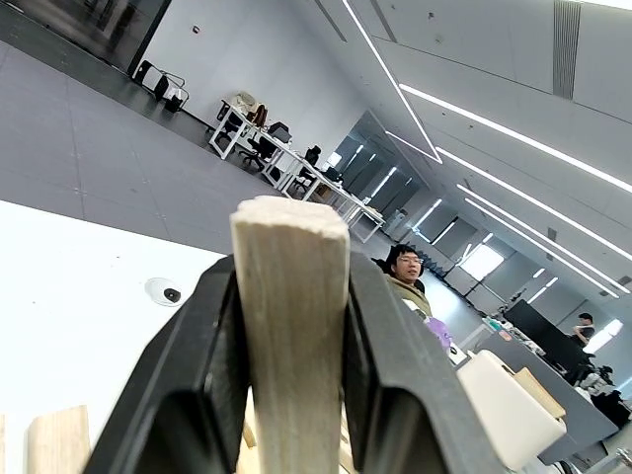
Q: Estimate how far from the lens pixel (34, 315) is.
A: 26.8 centimetres
Q: please estimate depth for pixel (321, 451)
A: 8.1 centimetres
Q: For this photo, is pixel (120, 322) or pixel (301, 381) closer to the camera?
A: pixel (301, 381)
Q: Distance from camera: which is greater, pixel (54, 281) or pixel (251, 362)?
A: pixel (54, 281)
Q: I want to know how far pixel (301, 381) is from pixel (54, 281).
A: 35.6 centimetres
Q: Could you tell me how far apart pixel (251, 362) and pixel (68, 168) really are?
A: 198.9 centimetres
